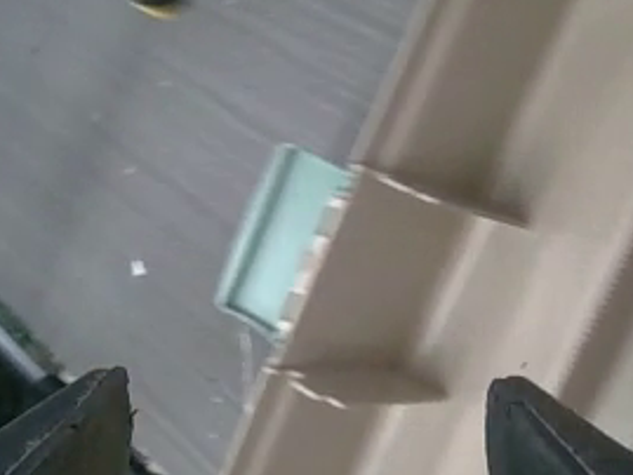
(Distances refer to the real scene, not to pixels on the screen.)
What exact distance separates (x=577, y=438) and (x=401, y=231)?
0.333 m

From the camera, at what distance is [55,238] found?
688mm

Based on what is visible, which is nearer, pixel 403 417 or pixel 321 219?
pixel 321 219

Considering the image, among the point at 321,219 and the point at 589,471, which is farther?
the point at 321,219

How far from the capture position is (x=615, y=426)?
31.7 cm

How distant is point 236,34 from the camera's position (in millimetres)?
603

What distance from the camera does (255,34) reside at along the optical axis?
595 mm

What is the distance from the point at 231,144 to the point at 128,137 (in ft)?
0.317

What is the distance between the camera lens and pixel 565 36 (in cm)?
46.7

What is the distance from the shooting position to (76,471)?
0.118 meters

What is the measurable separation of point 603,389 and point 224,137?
346mm

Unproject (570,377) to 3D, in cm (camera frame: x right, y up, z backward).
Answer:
(8.2, -4.5, -29.6)

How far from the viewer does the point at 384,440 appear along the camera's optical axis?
50.5 cm

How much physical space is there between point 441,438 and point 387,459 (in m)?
0.036

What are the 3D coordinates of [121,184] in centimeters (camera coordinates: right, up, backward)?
(-13.7, 3.7, -65.3)

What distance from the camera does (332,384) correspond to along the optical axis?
0.430 m

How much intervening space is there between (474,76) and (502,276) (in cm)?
10.8

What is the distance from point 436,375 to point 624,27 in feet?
0.657

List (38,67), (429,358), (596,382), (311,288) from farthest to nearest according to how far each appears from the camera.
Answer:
(38,67), (429,358), (311,288), (596,382)

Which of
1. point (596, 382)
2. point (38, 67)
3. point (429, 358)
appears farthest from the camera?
point (38, 67)

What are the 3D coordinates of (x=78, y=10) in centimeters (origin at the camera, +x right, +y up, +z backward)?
(-17.7, 16.9, -69.6)

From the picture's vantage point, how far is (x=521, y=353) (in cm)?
46.7

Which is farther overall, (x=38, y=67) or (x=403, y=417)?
(x=38, y=67)
